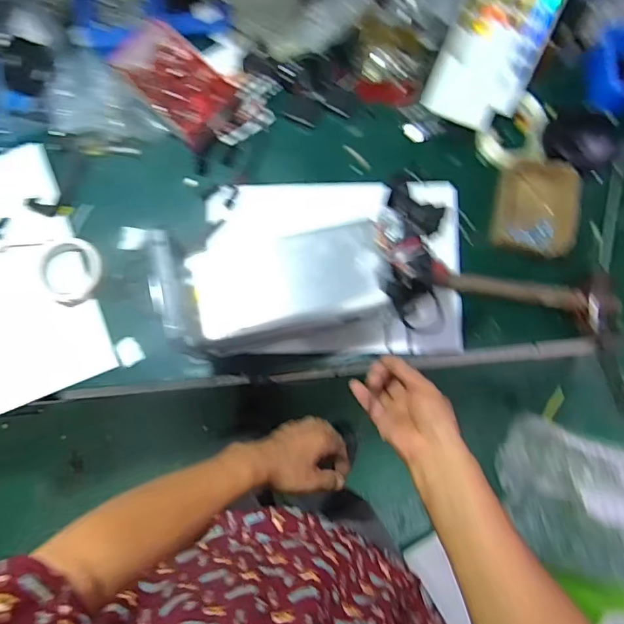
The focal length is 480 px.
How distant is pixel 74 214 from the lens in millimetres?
781

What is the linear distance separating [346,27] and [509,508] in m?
1.23

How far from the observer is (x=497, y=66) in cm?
75.8

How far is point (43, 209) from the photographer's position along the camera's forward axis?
2.549 feet

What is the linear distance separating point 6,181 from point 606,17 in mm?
976

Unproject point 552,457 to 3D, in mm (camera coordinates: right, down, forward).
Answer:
(605, 367, 1213)

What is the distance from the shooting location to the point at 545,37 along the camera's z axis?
2.390ft

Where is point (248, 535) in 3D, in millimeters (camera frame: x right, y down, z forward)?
(-55, 196, 422)

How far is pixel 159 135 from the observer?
0.76 metres

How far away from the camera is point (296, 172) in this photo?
794 mm

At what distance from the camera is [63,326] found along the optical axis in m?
0.75

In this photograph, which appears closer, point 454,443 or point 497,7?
point 454,443

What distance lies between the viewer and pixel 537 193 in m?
0.75

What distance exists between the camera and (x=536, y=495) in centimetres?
123.7

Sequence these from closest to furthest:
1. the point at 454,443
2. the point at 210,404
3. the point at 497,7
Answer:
the point at 454,443, the point at 497,7, the point at 210,404

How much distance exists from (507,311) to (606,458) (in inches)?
27.85

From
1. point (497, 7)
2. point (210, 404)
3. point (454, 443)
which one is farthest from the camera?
point (210, 404)

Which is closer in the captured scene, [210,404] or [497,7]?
[497,7]

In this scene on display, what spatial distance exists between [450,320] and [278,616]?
54.8 cm

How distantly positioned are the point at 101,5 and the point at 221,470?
762 millimetres

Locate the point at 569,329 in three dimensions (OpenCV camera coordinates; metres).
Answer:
(0.387, 0.026, 0.724)

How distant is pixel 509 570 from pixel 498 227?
51.1 centimetres
